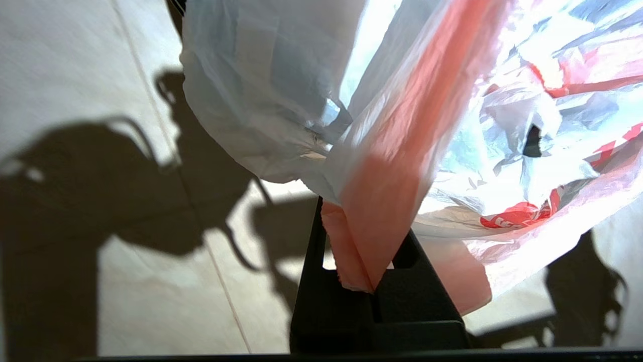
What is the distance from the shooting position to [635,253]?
560 mm

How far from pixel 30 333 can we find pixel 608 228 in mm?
845

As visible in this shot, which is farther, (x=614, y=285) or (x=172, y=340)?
(x=614, y=285)

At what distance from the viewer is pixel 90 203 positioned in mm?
368

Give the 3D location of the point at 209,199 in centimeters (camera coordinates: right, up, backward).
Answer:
(-13.3, -1.8, -39.3)

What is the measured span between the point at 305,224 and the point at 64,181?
0.276 meters

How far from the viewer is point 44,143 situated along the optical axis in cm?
34.1

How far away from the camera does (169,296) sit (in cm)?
42.0

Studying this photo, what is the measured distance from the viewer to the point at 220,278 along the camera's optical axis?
428 millimetres

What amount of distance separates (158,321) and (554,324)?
0.651 meters

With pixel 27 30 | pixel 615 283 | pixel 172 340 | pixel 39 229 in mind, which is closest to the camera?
pixel 27 30

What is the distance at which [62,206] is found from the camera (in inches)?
14.30

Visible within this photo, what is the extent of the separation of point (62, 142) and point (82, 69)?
8.1cm

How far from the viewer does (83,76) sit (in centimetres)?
33.0

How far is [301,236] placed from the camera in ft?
1.414

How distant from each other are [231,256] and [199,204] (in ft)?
0.264

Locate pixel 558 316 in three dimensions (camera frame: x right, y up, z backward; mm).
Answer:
(421, -233, -571)

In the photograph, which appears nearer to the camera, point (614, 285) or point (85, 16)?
point (85, 16)

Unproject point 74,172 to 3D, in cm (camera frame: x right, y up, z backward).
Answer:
(-26.8, 1.3, -35.5)

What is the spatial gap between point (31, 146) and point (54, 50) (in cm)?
10.2

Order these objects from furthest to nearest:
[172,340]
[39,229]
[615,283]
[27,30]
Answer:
[615,283], [172,340], [39,229], [27,30]

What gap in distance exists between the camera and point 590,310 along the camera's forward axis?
1.909 ft

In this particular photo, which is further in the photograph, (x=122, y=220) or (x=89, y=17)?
(x=122, y=220)
